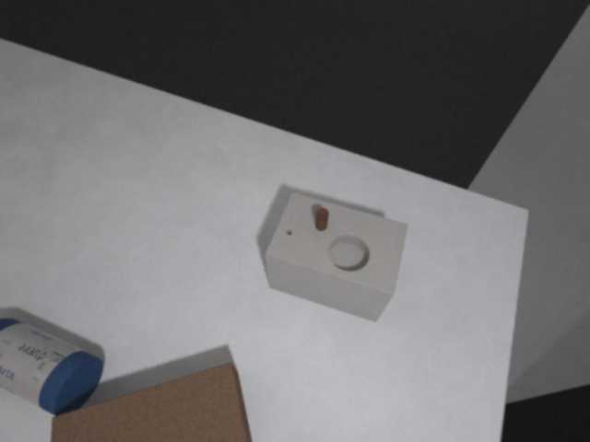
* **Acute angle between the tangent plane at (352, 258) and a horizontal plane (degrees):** 0
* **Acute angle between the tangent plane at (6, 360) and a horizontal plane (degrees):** 10
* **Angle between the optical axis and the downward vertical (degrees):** 33
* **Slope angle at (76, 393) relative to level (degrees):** 90
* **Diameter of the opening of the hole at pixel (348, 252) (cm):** 4
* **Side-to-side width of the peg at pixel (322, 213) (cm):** 1
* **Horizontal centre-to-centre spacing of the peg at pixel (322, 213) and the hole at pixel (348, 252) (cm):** 3
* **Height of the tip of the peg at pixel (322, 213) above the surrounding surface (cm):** 2
